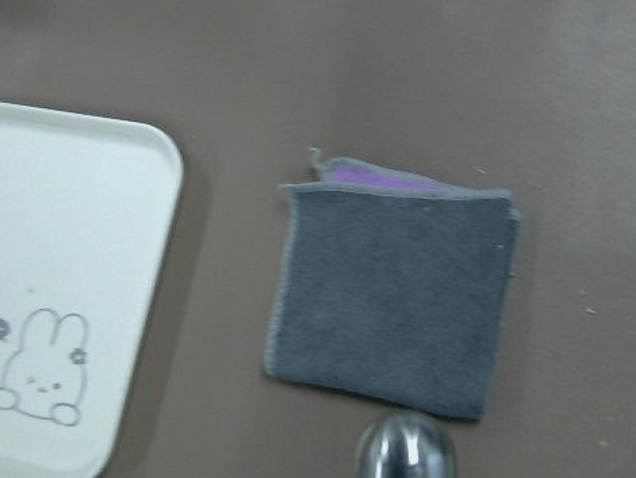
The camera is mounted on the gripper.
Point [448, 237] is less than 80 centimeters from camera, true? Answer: Yes
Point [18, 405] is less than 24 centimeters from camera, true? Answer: No
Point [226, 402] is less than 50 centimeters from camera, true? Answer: Yes
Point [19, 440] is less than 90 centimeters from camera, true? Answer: Yes
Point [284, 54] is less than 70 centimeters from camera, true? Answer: Yes
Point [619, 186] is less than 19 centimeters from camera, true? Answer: No
